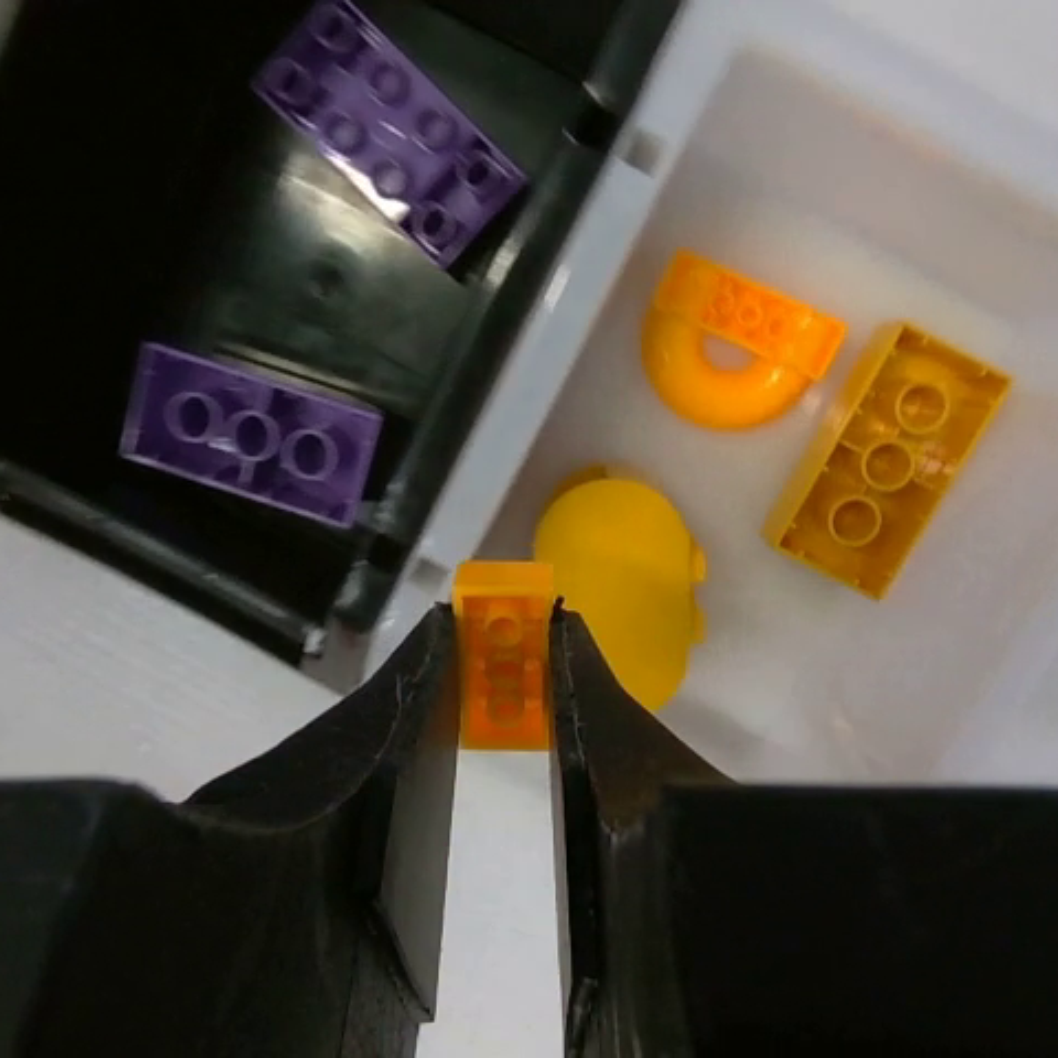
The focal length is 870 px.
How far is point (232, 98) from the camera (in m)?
0.226
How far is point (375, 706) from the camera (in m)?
0.100
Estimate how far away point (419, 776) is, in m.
0.080
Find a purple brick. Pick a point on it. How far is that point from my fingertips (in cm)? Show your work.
Where the fingertips would meet: at (504, 632), depth ≈ 14.9 cm
Purple brick: at (338, 78), depth ≈ 20.9 cm
Forward = object depth - fingertip depth = 20.9 - 14.9 = 6.0 cm
Right of the fingertips ≈ -4.3 cm
Down from the fingertips ≈ -12.7 cm
Total distance = √(forward² + right² + down²) = √(6.0² + (-4.3)² + (-12.7)²) = 14.7 cm
